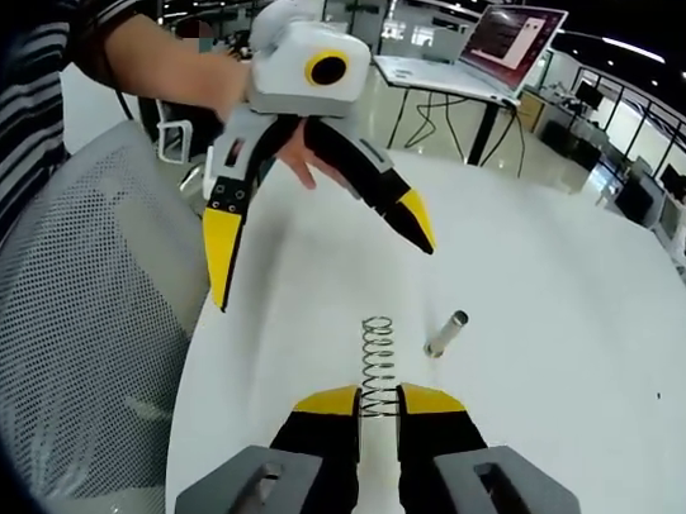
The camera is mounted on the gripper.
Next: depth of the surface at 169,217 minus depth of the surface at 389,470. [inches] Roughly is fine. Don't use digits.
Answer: three inches
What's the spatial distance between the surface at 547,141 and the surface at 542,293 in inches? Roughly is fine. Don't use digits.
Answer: one hundred ninety-two inches
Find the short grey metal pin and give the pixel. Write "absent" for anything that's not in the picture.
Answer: 444,333
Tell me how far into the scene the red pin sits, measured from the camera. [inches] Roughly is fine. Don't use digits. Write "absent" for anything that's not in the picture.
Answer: absent
